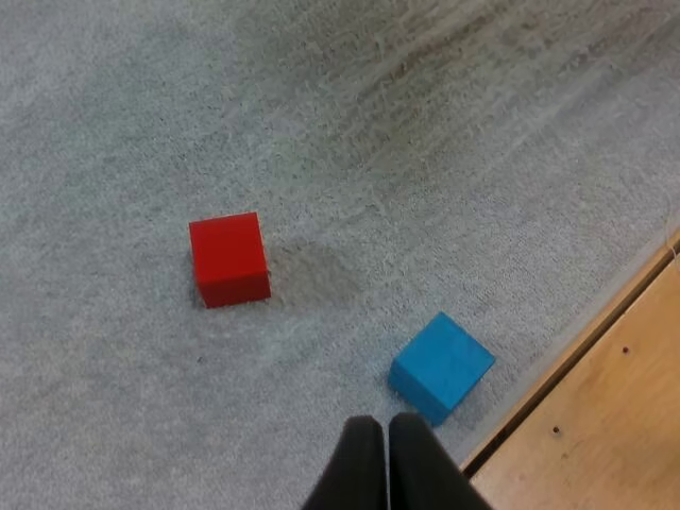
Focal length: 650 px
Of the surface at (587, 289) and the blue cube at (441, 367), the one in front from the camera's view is the blue cube at (441, 367).
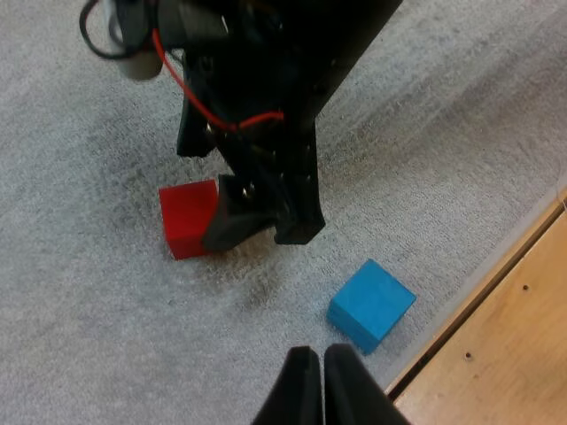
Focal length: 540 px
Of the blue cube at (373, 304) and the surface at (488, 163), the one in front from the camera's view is the blue cube at (373, 304).
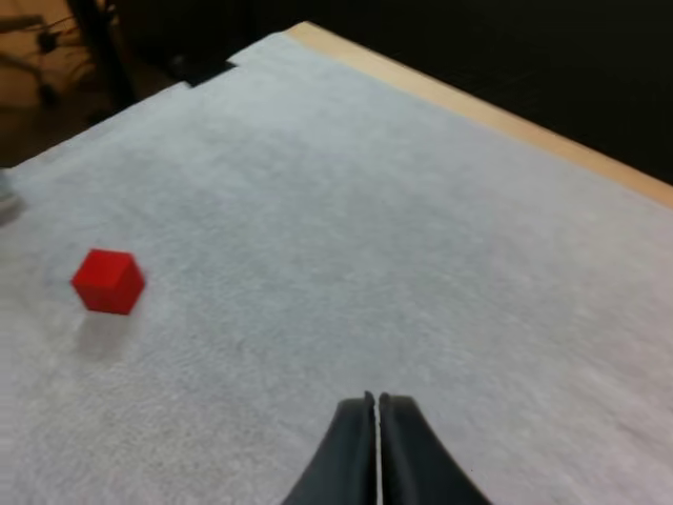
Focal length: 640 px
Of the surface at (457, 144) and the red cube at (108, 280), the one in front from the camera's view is the red cube at (108, 280).
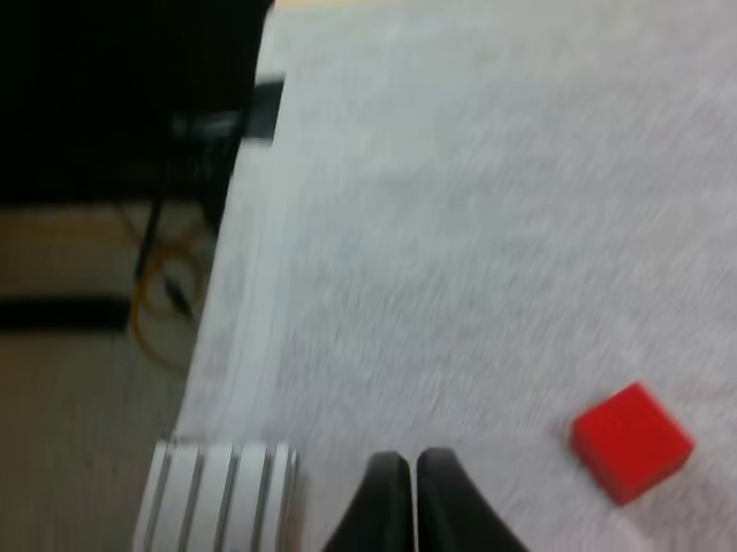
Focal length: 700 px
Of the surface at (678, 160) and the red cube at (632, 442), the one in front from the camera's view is the red cube at (632, 442).
